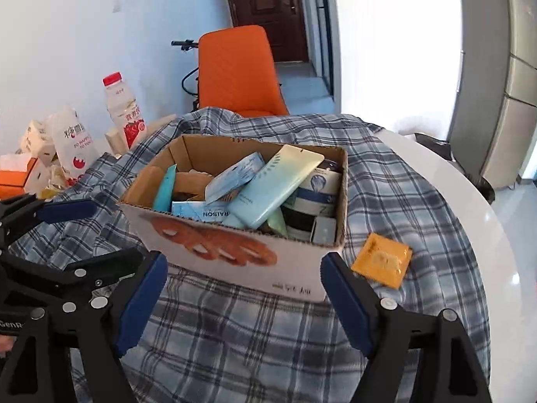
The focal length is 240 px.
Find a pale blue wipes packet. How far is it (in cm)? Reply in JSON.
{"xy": [235, 178], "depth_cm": 20.8}
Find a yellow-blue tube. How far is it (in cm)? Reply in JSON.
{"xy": [274, 186], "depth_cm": 19.1}
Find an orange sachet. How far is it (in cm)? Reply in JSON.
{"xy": [380, 259], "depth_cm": 20.9}
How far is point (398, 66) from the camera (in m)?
1.13
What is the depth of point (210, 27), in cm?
226.7
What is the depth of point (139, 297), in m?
0.08
